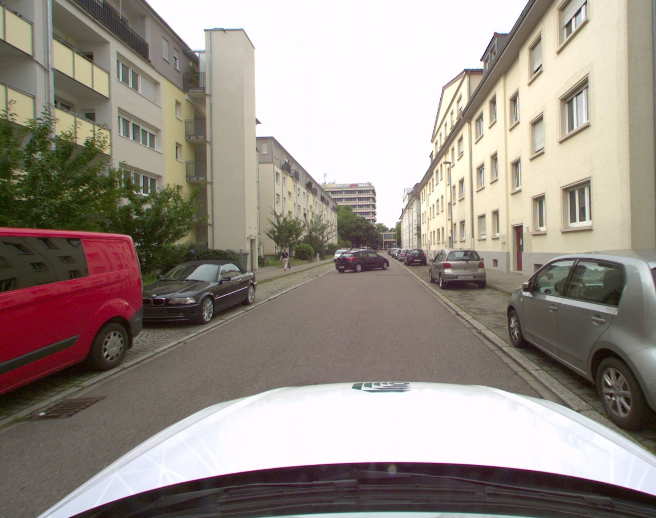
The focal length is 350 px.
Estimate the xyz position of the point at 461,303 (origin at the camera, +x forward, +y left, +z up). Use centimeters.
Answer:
(909, -360, -119)

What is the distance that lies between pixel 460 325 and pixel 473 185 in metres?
18.2

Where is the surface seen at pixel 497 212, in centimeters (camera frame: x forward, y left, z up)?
(1816, -934, 252)

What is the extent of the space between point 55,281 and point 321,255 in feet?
142

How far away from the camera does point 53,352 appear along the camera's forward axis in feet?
14.9

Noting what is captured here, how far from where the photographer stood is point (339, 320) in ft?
24.9

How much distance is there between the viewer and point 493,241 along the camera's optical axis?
1858 cm

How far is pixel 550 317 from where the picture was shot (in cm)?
371

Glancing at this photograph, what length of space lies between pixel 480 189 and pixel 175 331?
18752 mm

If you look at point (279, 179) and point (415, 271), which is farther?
point (279, 179)

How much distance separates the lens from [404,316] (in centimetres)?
768

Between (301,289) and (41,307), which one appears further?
(301,289)

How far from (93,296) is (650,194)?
11539 mm

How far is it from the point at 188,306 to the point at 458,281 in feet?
29.5

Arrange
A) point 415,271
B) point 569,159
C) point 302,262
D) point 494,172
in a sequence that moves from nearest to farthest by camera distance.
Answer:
point 569,159 < point 494,172 < point 415,271 < point 302,262

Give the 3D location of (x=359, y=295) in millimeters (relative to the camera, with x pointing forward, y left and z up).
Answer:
(11281, -1067, -1168)

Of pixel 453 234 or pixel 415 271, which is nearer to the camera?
pixel 415 271

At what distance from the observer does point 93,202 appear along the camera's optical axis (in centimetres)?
1229

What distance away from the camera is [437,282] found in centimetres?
1513

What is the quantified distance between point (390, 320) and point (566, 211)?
8295 mm

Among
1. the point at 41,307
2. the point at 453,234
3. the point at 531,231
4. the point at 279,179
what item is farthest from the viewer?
the point at 279,179

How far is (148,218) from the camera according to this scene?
15.5 metres

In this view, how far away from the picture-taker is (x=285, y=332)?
686 centimetres
